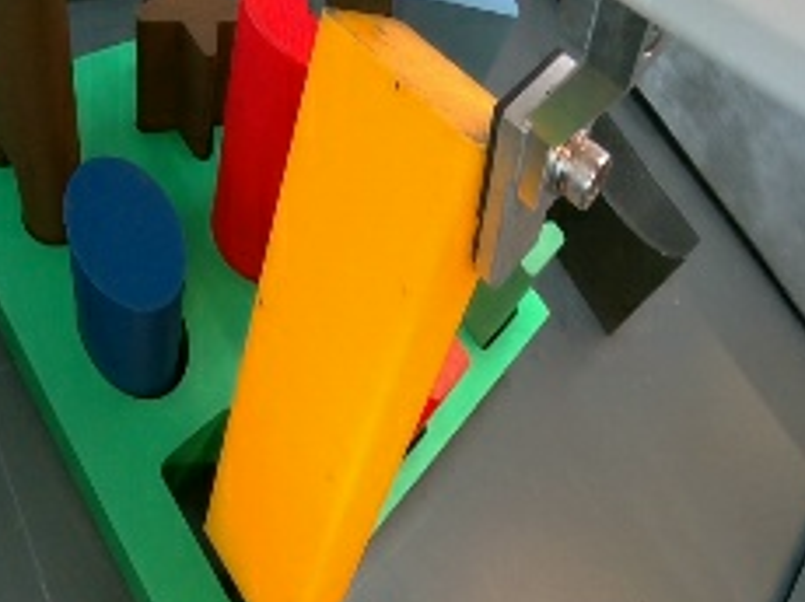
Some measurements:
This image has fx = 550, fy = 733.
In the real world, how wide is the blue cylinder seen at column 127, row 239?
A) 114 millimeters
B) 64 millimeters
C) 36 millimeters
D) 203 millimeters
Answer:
C)
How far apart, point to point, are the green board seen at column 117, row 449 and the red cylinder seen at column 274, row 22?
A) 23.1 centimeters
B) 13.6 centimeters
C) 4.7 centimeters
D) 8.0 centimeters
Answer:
B)
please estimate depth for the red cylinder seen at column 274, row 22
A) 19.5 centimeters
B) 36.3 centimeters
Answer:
A)
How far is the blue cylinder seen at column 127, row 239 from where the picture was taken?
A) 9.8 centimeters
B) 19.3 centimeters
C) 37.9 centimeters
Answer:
B)
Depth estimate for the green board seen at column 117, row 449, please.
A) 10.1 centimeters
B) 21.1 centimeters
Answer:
B)
